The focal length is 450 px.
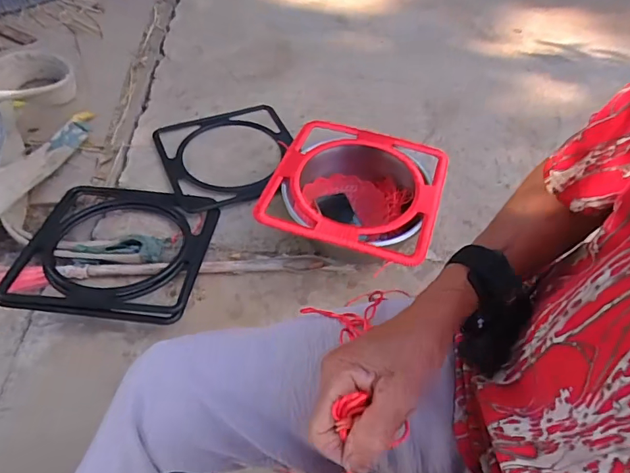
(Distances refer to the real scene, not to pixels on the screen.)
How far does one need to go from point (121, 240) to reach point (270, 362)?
0.664 metres

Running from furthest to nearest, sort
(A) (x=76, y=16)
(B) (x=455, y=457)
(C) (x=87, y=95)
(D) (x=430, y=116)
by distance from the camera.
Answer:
(A) (x=76, y=16)
(C) (x=87, y=95)
(D) (x=430, y=116)
(B) (x=455, y=457)

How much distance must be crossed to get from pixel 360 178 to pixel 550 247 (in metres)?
0.734

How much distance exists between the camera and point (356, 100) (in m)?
1.295

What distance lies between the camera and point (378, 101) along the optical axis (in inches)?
49.93

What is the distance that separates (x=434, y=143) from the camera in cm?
124.3

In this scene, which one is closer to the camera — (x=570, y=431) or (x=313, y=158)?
(x=570, y=431)

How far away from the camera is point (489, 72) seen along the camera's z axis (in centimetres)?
140.3

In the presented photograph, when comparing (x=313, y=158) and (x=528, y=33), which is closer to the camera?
(x=313, y=158)

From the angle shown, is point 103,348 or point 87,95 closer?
point 103,348

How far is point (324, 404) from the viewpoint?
291mm

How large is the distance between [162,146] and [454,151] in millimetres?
768

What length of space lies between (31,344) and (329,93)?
974 millimetres

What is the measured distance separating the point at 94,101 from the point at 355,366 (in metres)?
1.356

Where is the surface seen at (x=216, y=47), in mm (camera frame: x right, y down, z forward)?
(-311, -604, 1467)

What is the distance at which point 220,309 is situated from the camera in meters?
0.928

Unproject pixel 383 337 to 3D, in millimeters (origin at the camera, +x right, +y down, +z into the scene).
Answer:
(47, 69, 308)

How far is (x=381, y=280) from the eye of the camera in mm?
969

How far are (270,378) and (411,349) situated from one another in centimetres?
15.4

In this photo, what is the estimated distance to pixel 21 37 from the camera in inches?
65.42

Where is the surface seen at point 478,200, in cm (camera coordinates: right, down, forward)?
(41.2, -9.0, 111.5)

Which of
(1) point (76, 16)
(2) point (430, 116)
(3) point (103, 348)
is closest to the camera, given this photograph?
(3) point (103, 348)

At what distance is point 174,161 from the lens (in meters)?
1.160
